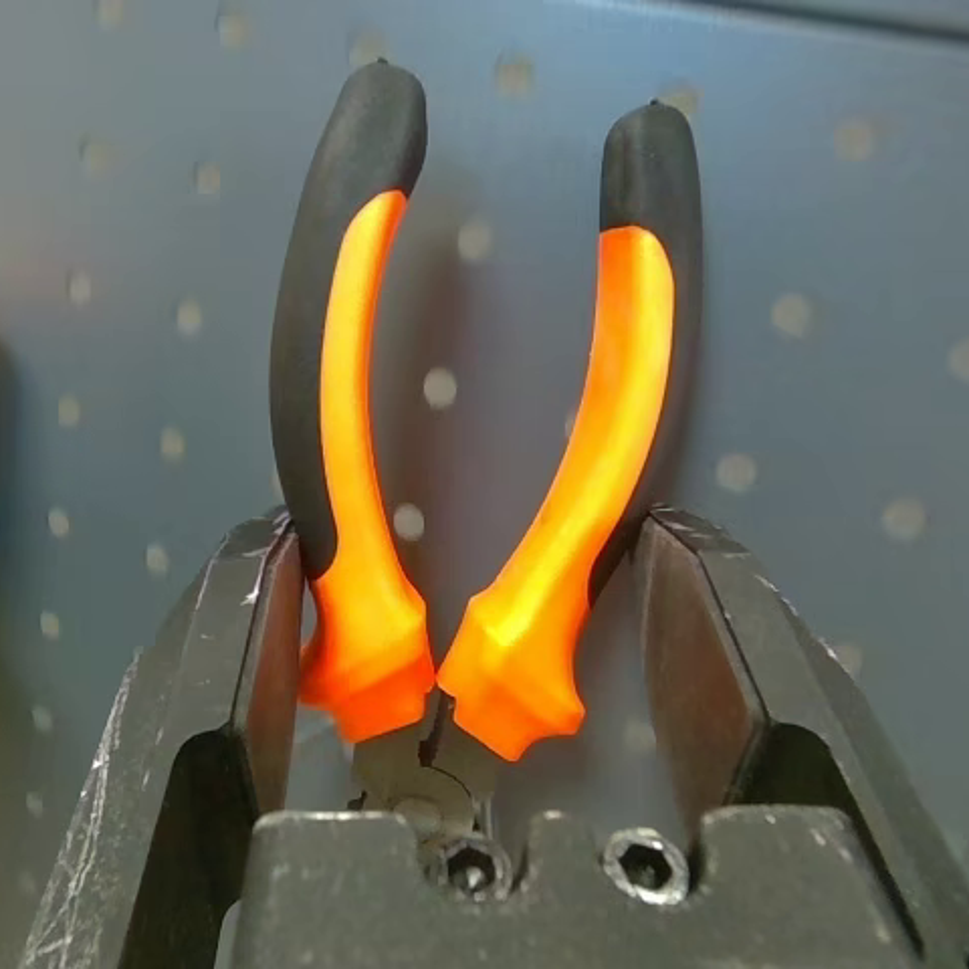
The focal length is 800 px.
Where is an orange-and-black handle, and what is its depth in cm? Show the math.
Pixel: (366, 665)
Opposite edges: (345, 82), (355, 742)
Apparent size = sqrt((355 - 345)^2 + (742 - 82)^2) = 660 px
Actual size: about 10.3 cm
Depth = focal length * actual size / apparent size = 800 * 10.3 / 660 = 12.5 cm
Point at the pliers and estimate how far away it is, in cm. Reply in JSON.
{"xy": [505, 677], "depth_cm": 12.2}
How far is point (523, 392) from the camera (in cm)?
13.5
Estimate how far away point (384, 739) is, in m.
0.134
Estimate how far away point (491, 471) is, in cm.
13.9
